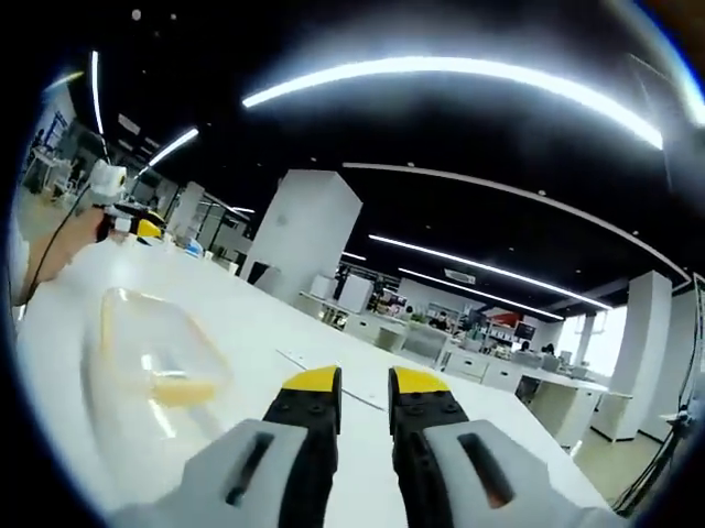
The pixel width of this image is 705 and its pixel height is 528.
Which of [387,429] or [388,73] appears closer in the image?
[387,429]

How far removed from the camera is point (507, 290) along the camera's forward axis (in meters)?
4.471

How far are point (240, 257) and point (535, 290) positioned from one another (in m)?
6.023

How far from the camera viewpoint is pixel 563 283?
350.8cm

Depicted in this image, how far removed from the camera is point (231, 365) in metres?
0.324

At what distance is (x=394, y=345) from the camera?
2.310m

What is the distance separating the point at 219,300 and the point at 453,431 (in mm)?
824

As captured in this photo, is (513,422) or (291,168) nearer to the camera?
(513,422)

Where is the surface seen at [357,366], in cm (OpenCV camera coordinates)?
(-2.3, 28.7, 62.9)

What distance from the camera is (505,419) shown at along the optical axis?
1.453ft

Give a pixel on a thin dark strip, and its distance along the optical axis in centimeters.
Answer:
(364, 400), 40.6 centimeters

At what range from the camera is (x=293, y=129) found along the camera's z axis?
8.557 ft

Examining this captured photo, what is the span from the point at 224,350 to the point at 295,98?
2.724 m

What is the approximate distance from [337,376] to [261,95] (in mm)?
2876

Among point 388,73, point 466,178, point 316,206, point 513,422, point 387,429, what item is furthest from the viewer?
point 316,206

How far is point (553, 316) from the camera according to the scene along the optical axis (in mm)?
4061

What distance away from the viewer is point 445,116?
68.22 inches

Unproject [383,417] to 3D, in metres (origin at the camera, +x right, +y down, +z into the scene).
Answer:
(0.033, 0.270, 0.355)
